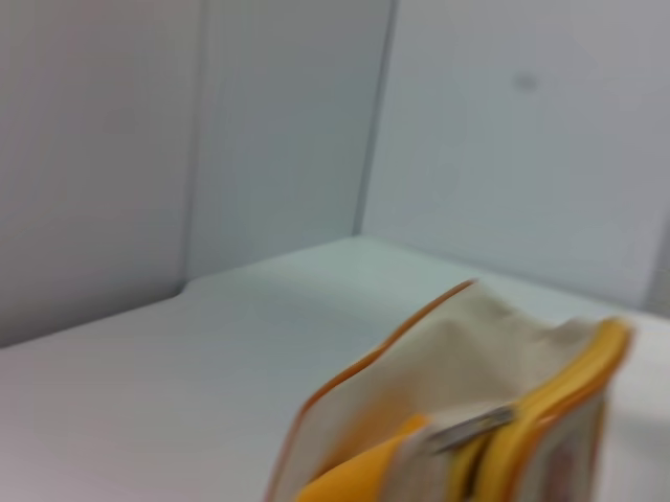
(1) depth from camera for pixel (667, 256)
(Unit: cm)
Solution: 80.8 cm
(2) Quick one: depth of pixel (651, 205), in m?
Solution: 0.803 m
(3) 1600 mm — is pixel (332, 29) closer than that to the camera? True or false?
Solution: True
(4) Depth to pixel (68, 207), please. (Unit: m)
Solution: 0.488 m
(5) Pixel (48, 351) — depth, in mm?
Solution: 458 mm
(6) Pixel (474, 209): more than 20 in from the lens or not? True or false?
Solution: True
